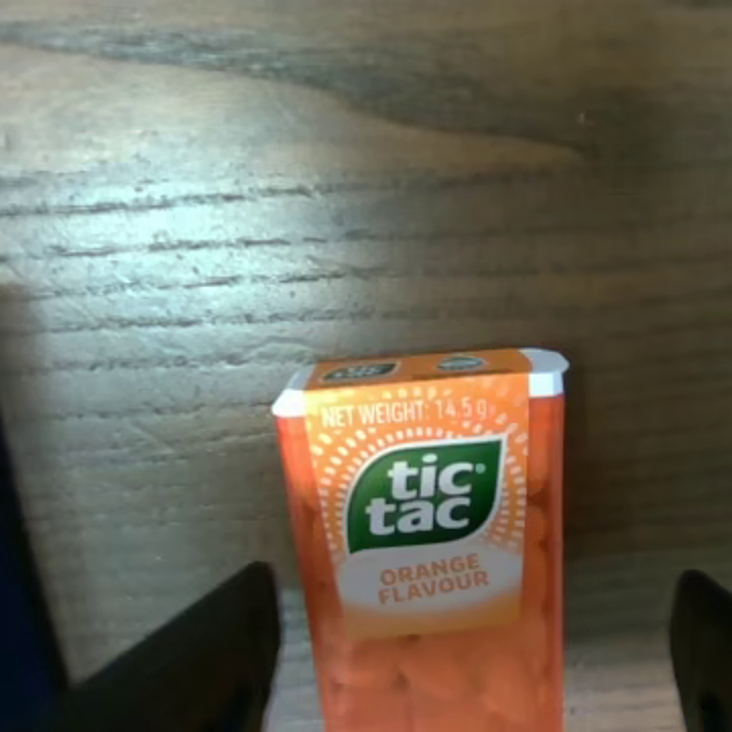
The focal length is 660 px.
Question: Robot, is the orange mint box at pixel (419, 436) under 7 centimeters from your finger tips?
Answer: Yes

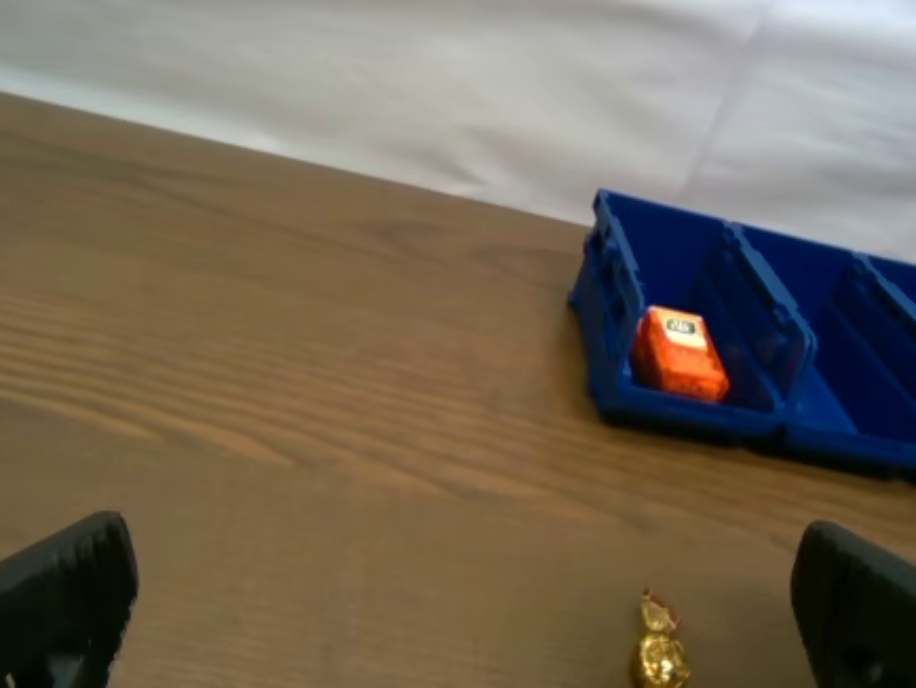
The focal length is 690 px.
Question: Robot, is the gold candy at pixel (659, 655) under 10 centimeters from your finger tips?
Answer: No

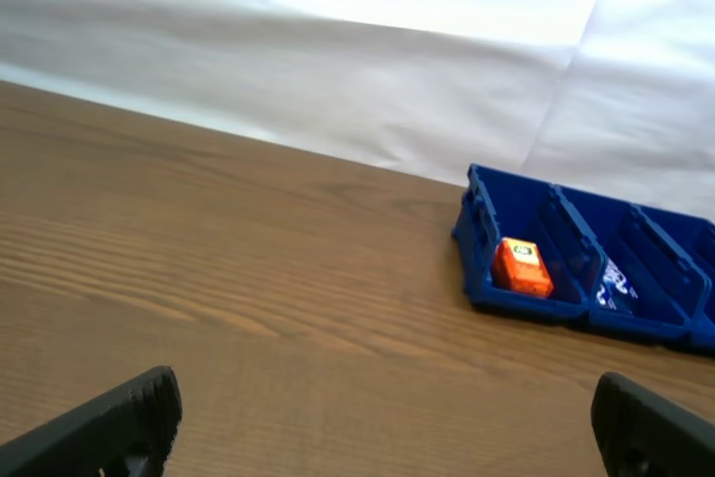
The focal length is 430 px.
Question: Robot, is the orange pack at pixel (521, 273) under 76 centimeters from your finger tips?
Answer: Yes

